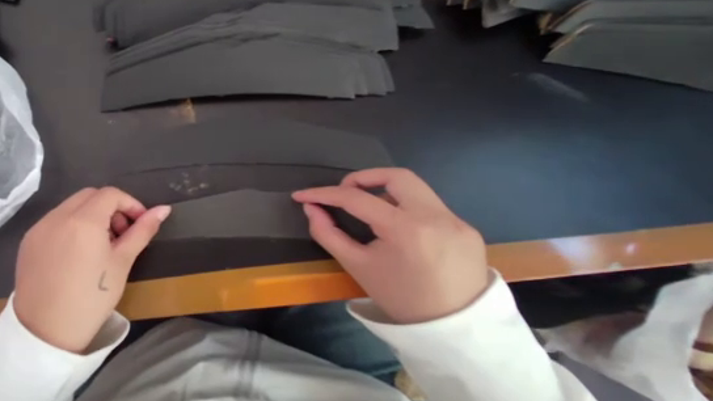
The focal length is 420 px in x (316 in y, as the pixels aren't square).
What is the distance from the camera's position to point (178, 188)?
0.30 meters

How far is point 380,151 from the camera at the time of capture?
35.0 centimetres

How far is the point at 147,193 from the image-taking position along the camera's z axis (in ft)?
0.96

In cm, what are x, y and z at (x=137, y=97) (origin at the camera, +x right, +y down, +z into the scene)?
(-15.9, -10.4, 29.7)

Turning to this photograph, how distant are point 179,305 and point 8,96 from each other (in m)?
0.25

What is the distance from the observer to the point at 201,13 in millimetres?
289

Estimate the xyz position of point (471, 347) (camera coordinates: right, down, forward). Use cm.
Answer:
(4.8, 9.5, 28.5)

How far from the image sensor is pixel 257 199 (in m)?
0.31

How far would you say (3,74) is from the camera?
0.808ft

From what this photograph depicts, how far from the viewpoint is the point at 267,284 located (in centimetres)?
30.5

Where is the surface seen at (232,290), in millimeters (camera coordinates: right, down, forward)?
(-79, 84, 299)

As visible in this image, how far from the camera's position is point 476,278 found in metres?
0.30

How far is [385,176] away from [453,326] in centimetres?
10.8

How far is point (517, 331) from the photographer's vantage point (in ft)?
1.04
